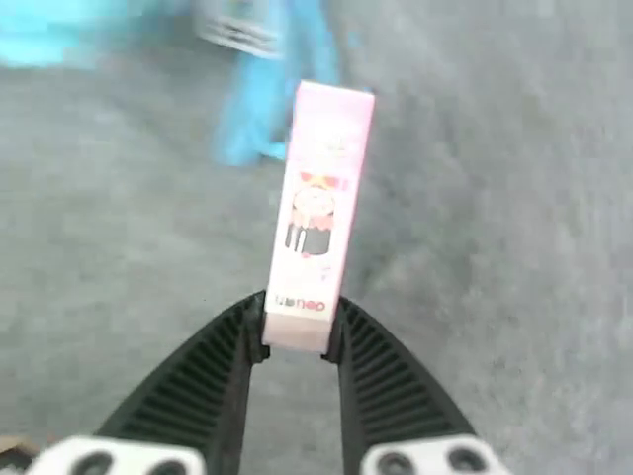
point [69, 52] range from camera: 176 mm
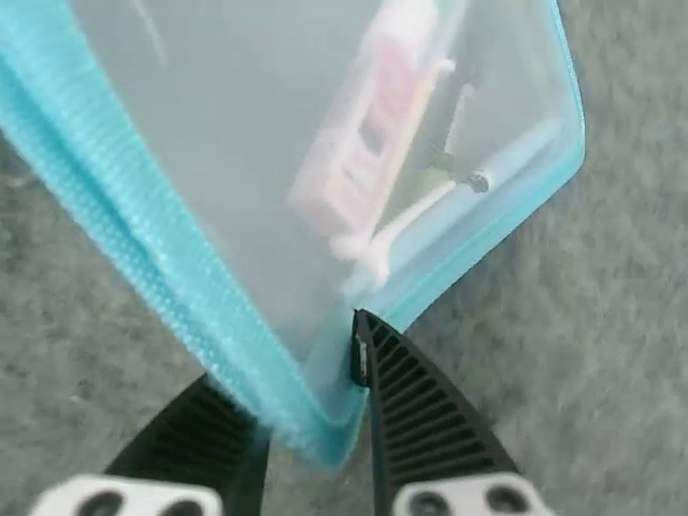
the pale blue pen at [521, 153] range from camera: 188 mm
